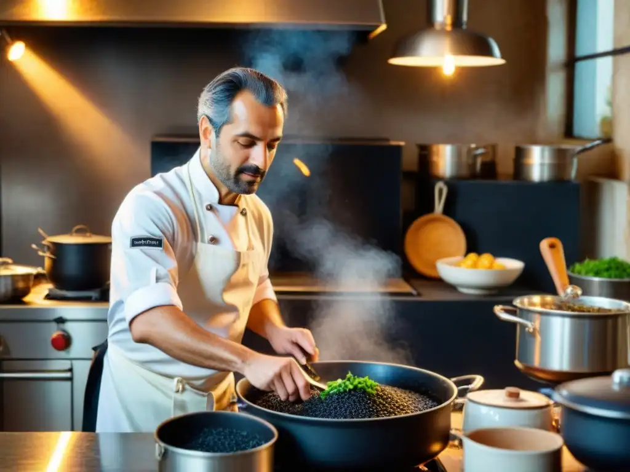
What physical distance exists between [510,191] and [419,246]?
0.49 meters

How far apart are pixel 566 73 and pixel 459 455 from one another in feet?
9.46

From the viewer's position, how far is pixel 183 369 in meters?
2.17

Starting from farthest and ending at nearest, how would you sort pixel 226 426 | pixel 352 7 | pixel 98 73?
pixel 98 73, pixel 352 7, pixel 226 426

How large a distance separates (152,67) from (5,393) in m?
1.67

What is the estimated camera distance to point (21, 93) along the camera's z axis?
392 centimetres

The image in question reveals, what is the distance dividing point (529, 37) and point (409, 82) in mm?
636

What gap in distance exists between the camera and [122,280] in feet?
6.41

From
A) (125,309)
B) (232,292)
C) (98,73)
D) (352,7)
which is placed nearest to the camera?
(125,309)

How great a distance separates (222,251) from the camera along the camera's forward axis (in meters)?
2.20

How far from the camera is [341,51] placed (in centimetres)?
392

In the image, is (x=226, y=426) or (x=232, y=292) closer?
(x=226, y=426)

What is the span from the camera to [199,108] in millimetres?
2104

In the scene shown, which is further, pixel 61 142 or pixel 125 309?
pixel 61 142

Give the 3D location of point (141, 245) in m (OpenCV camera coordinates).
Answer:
(-0.41, 0.02, 1.91)

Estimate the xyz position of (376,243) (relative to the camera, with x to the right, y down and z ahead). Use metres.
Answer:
(0.28, 0.03, 3.72)

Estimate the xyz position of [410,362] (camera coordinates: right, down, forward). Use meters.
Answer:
(0.40, 0.53, 3.40)

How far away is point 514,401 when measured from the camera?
155cm

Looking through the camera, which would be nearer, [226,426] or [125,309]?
[226,426]

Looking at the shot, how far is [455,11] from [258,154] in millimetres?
1670

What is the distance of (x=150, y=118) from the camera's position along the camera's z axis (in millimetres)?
3953

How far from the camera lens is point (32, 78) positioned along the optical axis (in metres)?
3.91

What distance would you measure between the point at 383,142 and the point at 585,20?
3.92ft
